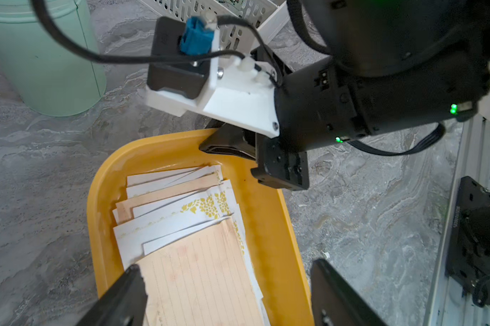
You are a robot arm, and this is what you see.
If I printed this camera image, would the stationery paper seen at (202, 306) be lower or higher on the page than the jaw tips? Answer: In the camera image, the stationery paper seen at (202, 306) appears lower than the jaw tips.
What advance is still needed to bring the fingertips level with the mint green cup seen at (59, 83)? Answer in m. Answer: Looks like 0.197 m.
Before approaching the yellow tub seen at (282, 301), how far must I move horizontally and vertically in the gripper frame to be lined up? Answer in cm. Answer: You'd move 5.6 cm right and 16.6 cm down.
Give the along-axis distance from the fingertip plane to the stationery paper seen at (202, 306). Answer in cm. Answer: 8.0 cm forward.
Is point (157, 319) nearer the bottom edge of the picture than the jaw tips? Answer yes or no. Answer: Yes.
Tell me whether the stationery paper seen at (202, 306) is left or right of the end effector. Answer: I'd say left.
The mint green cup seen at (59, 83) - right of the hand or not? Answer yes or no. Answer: no
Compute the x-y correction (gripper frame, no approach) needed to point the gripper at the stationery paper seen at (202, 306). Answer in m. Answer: Shift 0.026 m left and 0.166 m down.
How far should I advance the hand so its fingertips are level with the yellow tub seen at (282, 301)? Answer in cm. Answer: Still 8.5 cm.
